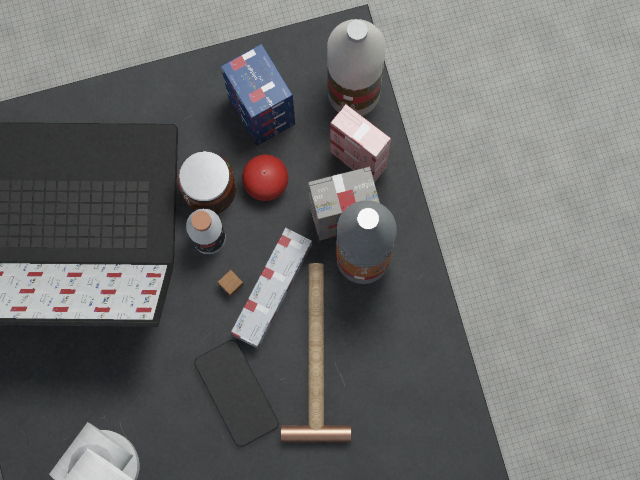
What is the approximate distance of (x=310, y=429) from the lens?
226.9 centimetres

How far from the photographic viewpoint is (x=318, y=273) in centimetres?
231.6

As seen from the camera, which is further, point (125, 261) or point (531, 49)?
point (531, 49)

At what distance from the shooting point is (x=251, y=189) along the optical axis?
91.06 inches

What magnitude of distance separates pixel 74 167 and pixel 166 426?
1.482 ft

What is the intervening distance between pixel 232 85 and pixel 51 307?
1.440 feet

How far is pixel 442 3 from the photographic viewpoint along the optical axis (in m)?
3.182

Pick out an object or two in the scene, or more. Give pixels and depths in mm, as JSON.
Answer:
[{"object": "bottle", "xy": [206, 231], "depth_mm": 2230}, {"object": "box", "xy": [338, 198], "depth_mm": 2185}]

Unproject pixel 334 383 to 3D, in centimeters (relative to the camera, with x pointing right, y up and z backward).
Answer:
(2.3, -23.0, -230.7)

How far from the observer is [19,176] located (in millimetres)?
2363

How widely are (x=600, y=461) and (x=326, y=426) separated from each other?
93.3cm

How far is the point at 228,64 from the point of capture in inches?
87.83

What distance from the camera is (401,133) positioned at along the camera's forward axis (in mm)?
2384

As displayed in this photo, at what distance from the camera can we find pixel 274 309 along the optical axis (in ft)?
7.520

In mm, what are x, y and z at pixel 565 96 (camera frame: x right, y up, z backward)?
(536, 314, -3140)

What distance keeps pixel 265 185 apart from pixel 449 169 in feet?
2.922

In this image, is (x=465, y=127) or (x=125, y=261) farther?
(x=465, y=127)
